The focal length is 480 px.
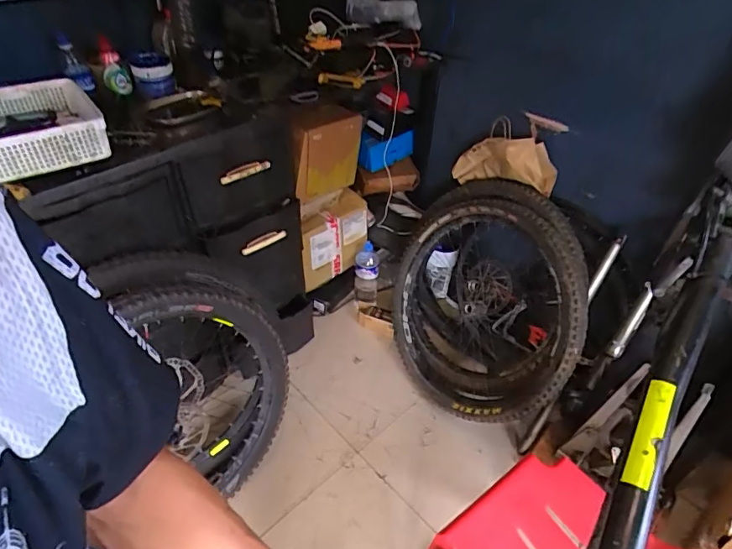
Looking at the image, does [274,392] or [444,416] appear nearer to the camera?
[274,392]

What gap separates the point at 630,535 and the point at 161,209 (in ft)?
3.559

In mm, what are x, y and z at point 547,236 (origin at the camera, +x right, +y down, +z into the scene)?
(473, -99, 1261)

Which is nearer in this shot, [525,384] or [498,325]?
[525,384]

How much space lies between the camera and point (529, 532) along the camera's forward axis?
2.989ft

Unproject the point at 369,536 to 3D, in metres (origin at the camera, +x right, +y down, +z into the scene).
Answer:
(0.010, 0.705, 1.302)

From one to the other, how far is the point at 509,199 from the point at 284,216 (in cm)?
63.2

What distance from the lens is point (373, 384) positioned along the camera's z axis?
5.187 feet

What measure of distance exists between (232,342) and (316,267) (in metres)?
0.397

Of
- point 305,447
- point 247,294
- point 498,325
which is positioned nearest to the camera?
point 247,294

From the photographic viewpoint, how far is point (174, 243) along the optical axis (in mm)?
1125

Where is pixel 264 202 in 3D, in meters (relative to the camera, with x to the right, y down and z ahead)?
(-0.269, -0.191, 1.289)

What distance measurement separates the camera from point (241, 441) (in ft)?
4.364

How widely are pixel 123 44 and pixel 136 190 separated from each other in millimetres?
392

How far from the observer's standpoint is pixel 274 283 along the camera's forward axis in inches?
56.76

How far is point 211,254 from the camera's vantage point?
1227 mm

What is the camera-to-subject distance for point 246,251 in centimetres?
127.8

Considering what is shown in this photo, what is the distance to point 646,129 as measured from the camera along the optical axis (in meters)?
1.203

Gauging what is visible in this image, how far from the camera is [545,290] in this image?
132.5cm

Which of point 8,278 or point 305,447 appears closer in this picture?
point 8,278

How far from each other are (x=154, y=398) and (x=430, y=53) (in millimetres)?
1248

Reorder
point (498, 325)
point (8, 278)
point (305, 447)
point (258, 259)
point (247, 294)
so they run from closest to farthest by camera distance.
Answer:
point (8, 278)
point (247, 294)
point (258, 259)
point (305, 447)
point (498, 325)

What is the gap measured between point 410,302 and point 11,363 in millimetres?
1454
